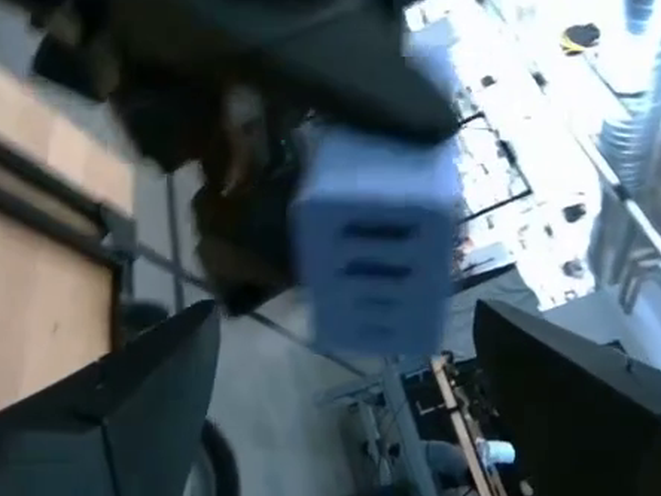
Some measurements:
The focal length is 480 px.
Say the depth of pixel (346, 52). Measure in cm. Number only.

11.0

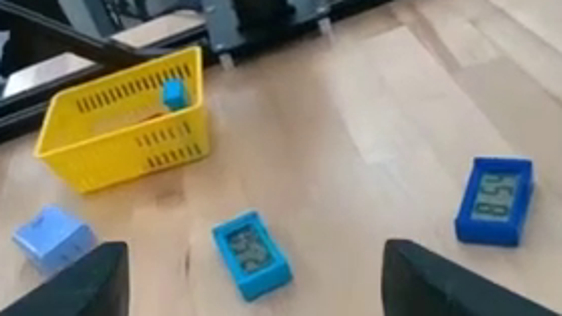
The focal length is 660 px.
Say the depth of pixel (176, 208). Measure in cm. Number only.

51.8

